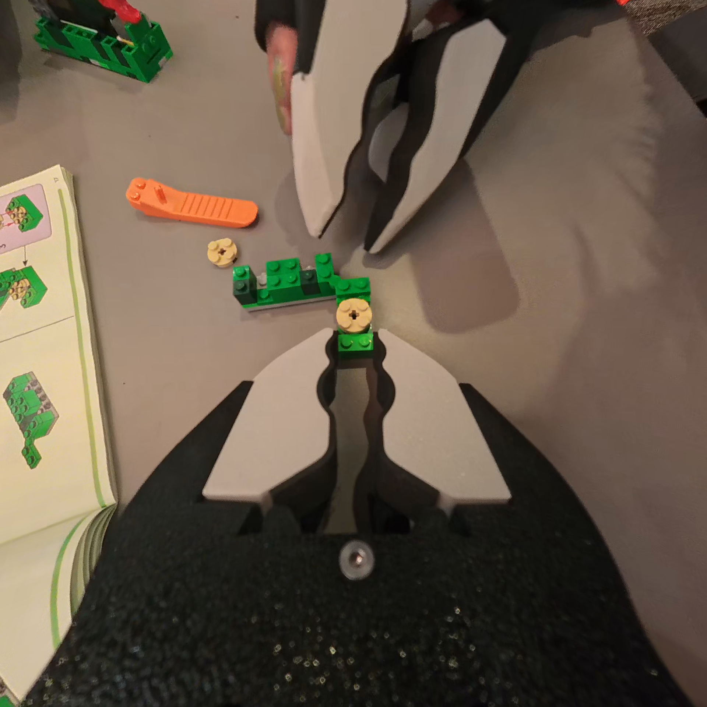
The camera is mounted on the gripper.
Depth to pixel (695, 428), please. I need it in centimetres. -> Looks like 13.0cm.
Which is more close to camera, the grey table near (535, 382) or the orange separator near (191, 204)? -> Going with the grey table.
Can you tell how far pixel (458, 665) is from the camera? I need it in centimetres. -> Close to 3.9cm.
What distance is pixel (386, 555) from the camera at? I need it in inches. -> About 2.0in from the camera.
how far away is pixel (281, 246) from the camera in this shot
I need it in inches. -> Around 6.5in.
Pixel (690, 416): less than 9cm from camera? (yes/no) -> no
